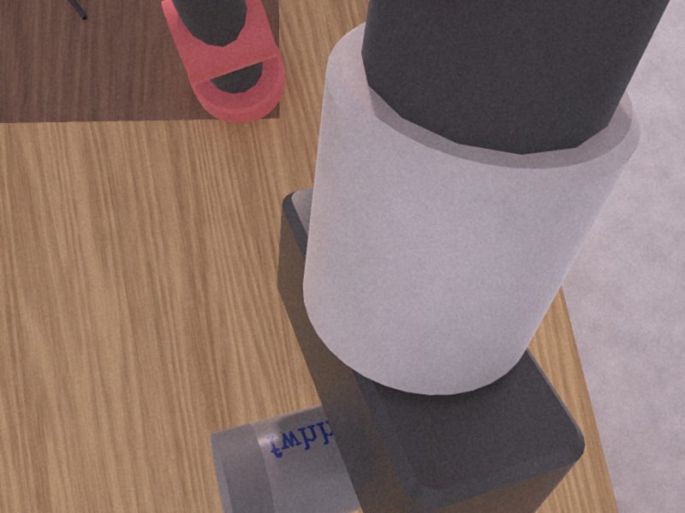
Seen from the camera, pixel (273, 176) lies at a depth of 68 cm.
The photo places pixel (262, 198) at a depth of 68 cm.
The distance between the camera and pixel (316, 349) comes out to 22 cm.
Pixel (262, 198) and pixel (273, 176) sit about 3 cm from each other.
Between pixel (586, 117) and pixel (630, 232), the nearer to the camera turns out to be pixel (586, 117).
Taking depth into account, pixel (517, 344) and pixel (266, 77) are 54 cm apart.
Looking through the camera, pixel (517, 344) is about 17 cm away.
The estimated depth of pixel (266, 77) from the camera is 66 cm.
